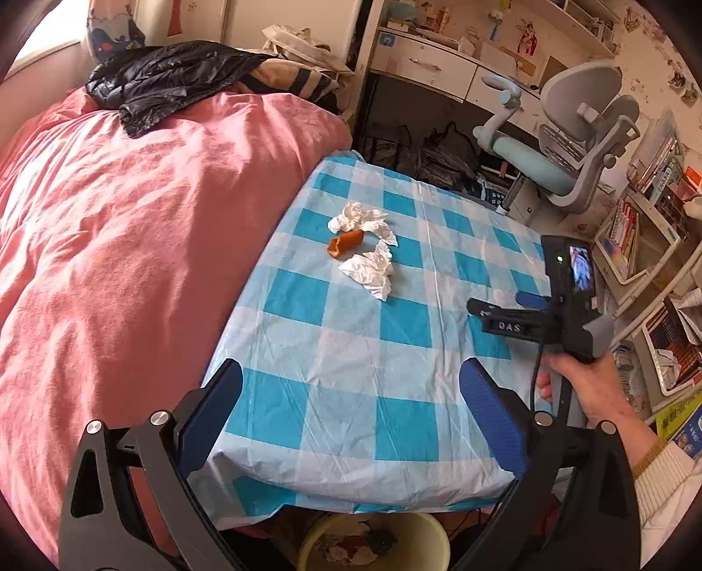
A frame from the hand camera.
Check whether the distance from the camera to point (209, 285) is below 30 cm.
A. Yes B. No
A

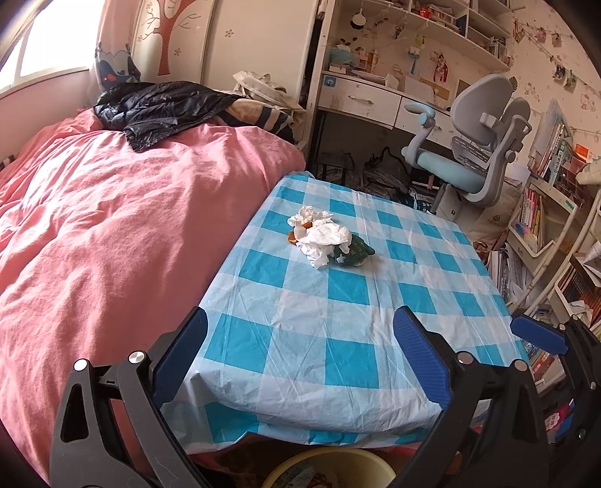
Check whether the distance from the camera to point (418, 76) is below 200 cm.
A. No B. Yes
B

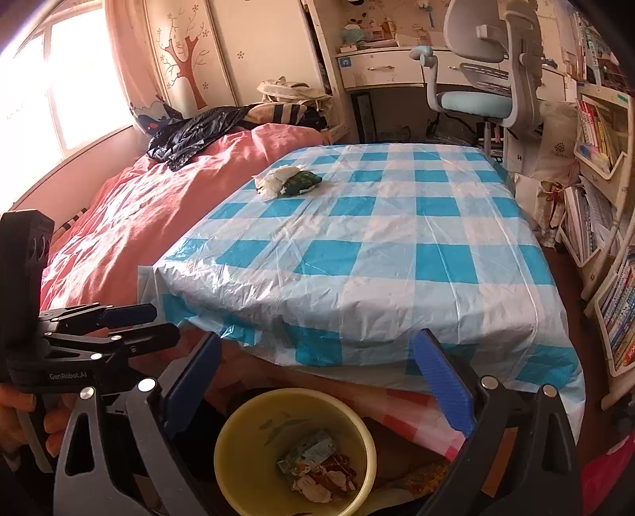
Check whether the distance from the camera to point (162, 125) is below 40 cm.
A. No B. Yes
A

